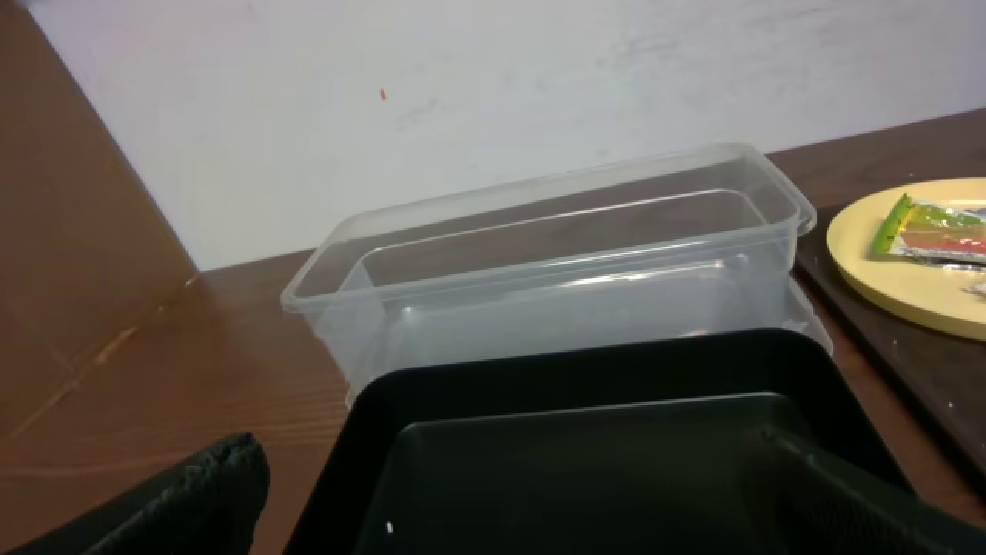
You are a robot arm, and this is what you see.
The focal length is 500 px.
[request] What's the approach-axis offset to the shallow black rectangular plastic tray at pixel (761, 361) from the fingertips? Use centimeters. Answer in a sentence.
[reply] The shallow black rectangular plastic tray at pixel (761, 361) is 16.2 cm ahead.
[request] Does the end effector need a leftward or rightward shift to align with the shallow black rectangular plastic tray at pixel (761, 361)? Answer in a sentence.
[reply] I'm going with right.
